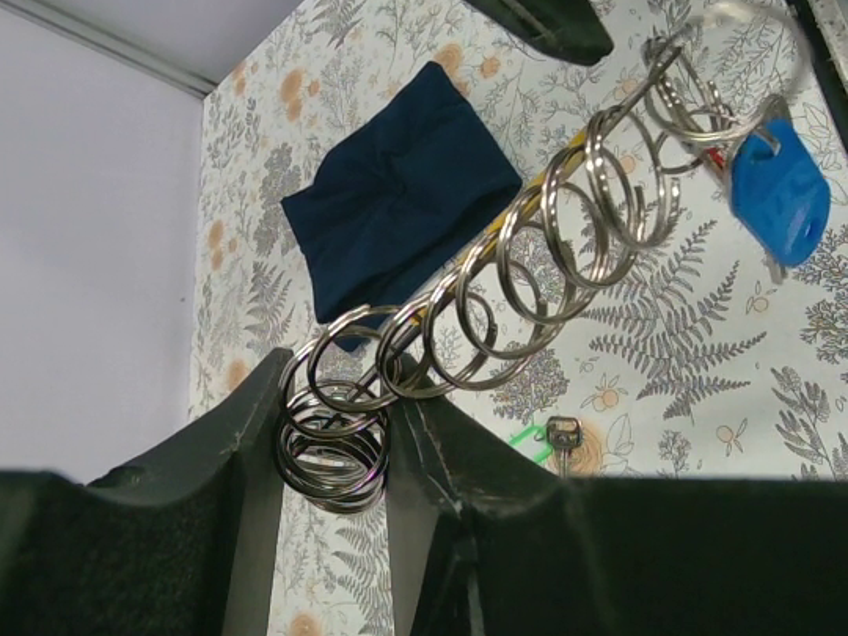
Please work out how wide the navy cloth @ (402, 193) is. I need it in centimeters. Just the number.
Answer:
20.9
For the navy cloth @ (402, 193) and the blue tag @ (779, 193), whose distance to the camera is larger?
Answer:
navy cloth
